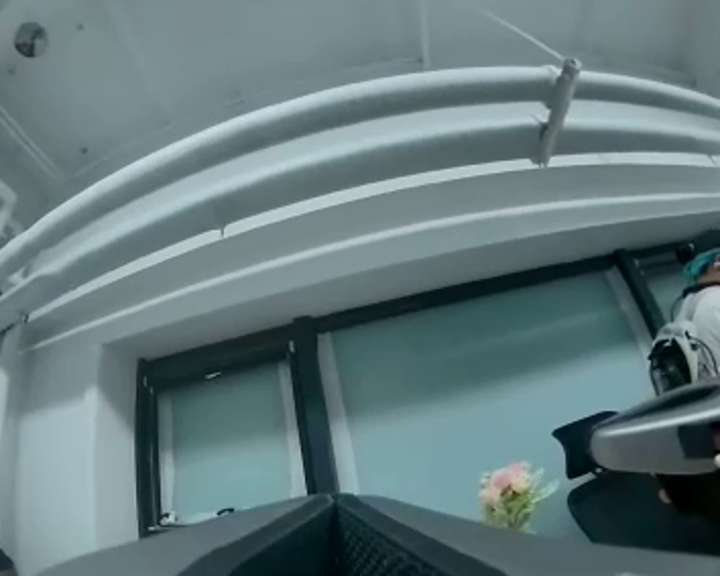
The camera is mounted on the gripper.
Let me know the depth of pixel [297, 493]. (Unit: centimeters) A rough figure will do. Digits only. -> 107
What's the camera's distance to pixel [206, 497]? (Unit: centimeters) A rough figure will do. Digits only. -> 107
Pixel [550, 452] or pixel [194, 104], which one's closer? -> pixel [550, 452]
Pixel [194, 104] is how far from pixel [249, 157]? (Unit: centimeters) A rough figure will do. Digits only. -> 127
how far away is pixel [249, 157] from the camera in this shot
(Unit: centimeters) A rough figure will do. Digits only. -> 102
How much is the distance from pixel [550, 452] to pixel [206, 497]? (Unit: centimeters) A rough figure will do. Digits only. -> 153
